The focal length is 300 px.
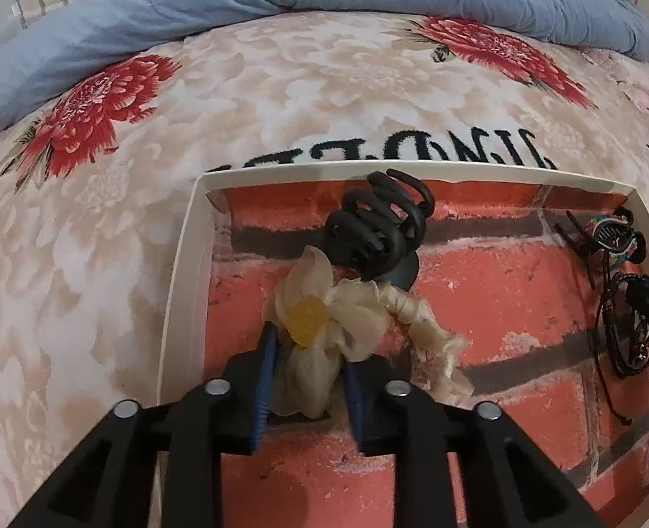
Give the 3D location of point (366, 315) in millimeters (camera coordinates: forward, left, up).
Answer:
(103, -15, -18)

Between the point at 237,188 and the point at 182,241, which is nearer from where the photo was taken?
the point at 182,241

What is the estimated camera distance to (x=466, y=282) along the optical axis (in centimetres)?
14.4

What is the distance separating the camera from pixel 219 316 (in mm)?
135

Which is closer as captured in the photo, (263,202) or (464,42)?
(263,202)

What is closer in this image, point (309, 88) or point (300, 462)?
point (300, 462)

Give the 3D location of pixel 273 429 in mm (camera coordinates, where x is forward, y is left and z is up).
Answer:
(112, 20, -69)

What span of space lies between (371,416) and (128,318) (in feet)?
0.44

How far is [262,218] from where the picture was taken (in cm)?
15.6

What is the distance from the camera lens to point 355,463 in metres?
0.10

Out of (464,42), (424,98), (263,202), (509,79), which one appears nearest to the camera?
(263,202)

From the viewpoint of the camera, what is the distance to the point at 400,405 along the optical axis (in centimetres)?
7.1

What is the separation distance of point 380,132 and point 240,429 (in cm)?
19.5

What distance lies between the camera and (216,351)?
0.13 metres

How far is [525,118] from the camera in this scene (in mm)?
215

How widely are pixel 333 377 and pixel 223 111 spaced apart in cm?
21.6

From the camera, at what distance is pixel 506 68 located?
0.27 m

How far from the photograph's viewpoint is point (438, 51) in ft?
0.91

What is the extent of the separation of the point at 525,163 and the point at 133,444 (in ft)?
0.89

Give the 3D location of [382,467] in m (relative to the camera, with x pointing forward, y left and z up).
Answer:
(0.104, -0.025, -0.084)

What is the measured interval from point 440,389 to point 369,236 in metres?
0.07

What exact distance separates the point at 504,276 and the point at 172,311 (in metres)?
0.16

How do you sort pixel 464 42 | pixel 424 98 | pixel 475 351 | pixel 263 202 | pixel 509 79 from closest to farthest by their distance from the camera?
pixel 475 351 → pixel 263 202 → pixel 424 98 → pixel 509 79 → pixel 464 42
